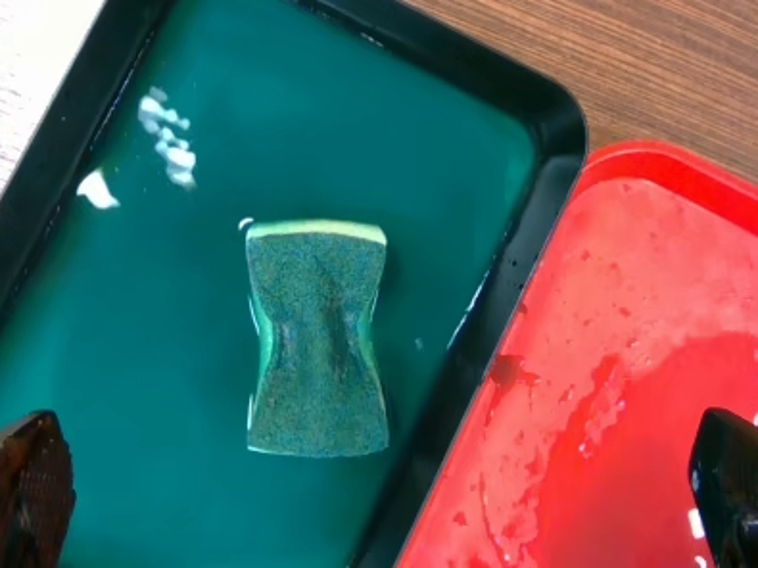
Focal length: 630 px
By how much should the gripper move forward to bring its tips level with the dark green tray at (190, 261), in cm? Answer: 16 cm
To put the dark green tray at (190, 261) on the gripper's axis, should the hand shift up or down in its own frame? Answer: down
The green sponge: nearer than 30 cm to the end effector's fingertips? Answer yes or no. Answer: yes
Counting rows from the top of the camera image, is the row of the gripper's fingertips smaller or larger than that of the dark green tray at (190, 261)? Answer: larger
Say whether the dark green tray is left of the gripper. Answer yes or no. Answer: yes
